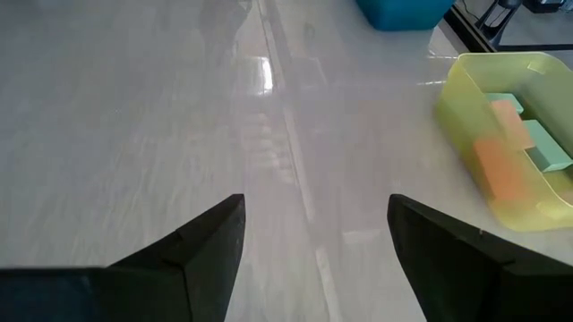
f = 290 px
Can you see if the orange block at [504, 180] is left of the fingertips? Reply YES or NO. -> NO
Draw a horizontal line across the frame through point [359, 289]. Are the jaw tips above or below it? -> above
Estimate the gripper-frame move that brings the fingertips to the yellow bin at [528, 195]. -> right 8 inches; down 2 inches; forward 5 inches
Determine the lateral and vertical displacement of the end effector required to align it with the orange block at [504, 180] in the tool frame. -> right 7 inches; down 2 inches
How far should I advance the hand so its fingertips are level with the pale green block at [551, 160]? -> about 7 inches
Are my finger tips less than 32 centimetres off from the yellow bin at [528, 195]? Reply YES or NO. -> YES
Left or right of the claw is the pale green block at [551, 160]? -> right
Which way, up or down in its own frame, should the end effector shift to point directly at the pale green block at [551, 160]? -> down
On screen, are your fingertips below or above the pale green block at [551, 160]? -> below
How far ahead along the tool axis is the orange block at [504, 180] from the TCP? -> about 6 inches
